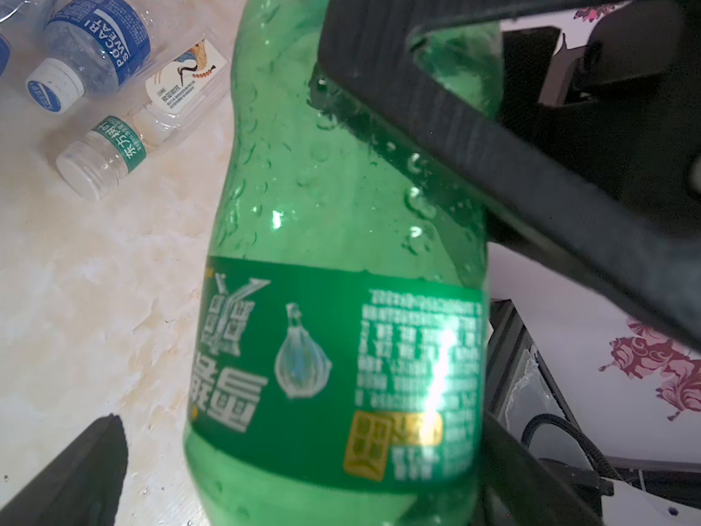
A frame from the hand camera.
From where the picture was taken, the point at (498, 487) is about 9.3 centimeters away.
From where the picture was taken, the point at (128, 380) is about 28.0 centimeters away.
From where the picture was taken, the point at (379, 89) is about 6.6 centimeters away.
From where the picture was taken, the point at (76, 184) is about 26.2 centimeters away.
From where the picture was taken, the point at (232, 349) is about 7.4 centimeters away.
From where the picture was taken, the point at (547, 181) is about 6.8 centimeters away.
